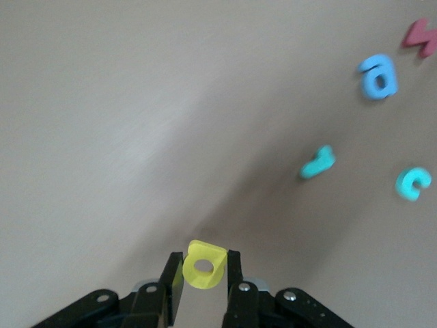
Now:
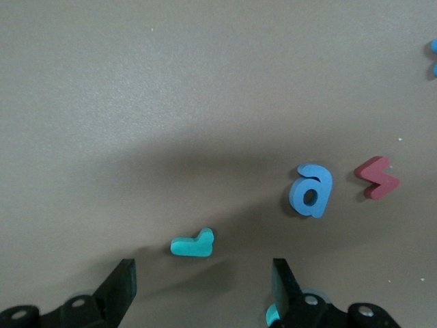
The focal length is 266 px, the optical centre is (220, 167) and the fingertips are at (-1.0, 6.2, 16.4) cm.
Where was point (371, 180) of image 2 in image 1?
[419, 42]
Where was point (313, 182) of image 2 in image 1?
[376, 69]
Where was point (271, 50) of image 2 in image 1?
out of view
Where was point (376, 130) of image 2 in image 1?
[401, 3]
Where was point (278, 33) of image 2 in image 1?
out of view
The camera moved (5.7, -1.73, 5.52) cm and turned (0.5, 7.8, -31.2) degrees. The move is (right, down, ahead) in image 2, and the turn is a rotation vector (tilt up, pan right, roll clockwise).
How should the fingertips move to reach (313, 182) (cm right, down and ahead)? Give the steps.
In image 1: (376, 69)
Lens distortion: small
Without the rotation = (376, 69) rotated by (-0.5, -7.8, 31.2) degrees = (357, 157)
Parallax in x = 357 - 313 = 44 px
Pixels from centre = 357 - 220 = 137 px
Depth = (focal length × move right - pixels from centre × move ahead) / parallax = (266 × 5.7 - 137 × 5.52) / 44 = (1516.2 - 756.24) / 44 = 759.96 / 44 = 17.3 cm
Right of the camera = (x - centre x) × depth / focal length = (313 - 220) × 17.3 / 266 = 6.0 cm
Down from the camera = (y - centre y) × depth / focal length = (182 - 167) × 17.3 / 266 = 1.0 cm
Offset = (right, down, depth) - fingertips = (6.0, 1.0, 17.3) - (-1.0, 6.2, 16.4) = (7.0, -5.2, 0.9) cm
Between the fingers? no
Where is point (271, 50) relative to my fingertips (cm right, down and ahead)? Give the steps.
In image 1: out of view, so can't triangulate
Estimated depth ≈ 16.0 cm
Right of the camera = (x - centre x) × depth / focal length = (271 - 220) × 16.0 / 266 = 3.1 cm
Down from the camera = (y - centre y) × depth / focal length = (50 - 167) × 16.0 / 266 = -7.0 cm
Offset = (right, down, depth) - fingertips = (3.1, -7.0, 16.0) - (-1.0, 6.2, 16.4) = (4.1, -13.2, -0.4) cm
Between the fingers? no
